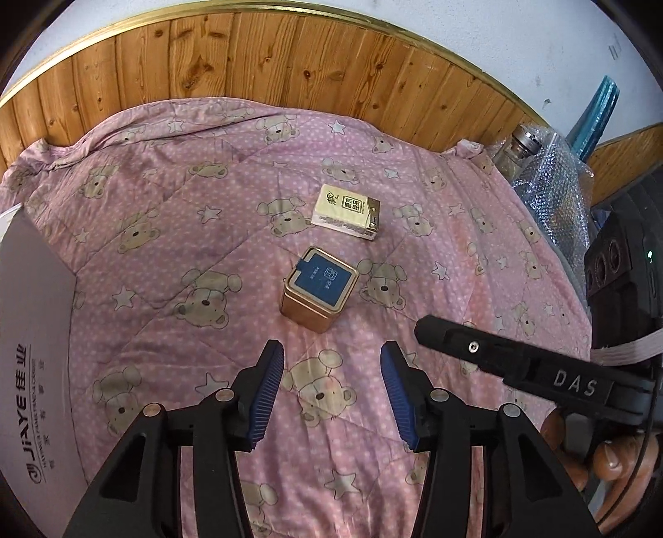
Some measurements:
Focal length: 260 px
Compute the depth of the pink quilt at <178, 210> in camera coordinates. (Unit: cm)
24.7 centimetres.
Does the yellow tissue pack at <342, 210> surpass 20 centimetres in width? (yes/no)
No.
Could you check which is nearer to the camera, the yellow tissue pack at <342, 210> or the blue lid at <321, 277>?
The blue lid.
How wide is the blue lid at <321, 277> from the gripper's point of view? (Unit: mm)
42 millimetres.
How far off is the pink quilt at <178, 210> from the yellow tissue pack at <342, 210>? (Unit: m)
0.189 metres.
